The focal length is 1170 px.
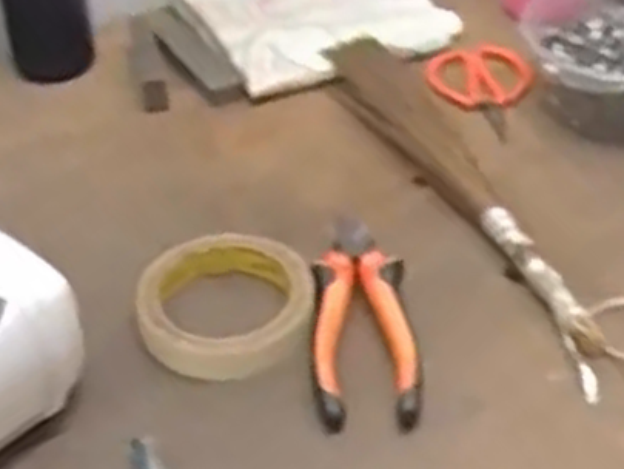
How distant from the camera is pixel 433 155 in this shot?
0.756 meters

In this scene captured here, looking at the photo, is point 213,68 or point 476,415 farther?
point 213,68

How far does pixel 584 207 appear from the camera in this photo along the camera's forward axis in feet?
2.465

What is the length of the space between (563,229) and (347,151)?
0.143 m

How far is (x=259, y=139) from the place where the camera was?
0.790 meters

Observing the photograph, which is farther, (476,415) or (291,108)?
(291,108)

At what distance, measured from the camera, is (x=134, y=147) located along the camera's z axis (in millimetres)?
792

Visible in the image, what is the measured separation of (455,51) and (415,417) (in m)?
0.351

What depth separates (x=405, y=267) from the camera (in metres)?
0.674

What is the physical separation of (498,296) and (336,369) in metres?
0.117

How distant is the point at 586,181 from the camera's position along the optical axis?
768 millimetres

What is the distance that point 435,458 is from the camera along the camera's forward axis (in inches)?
22.90

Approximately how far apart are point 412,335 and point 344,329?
3.6 centimetres

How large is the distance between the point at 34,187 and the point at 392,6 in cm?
29.3

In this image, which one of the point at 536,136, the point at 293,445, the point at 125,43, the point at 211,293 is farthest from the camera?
the point at 125,43

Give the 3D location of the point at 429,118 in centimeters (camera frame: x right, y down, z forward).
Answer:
(7.8, -7.8, 77.9)

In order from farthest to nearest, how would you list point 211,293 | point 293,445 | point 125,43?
1. point 125,43
2. point 211,293
3. point 293,445

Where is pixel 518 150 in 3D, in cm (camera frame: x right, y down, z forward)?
(13.7, -5.6, 78.0)

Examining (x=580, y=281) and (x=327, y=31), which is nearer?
(x=580, y=281)

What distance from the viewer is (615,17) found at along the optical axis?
32.02 inches

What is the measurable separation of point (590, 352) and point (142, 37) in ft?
1.409

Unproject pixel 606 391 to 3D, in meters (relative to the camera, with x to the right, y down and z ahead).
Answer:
(0.151, 0.080, 0.606)

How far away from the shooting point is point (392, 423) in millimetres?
594
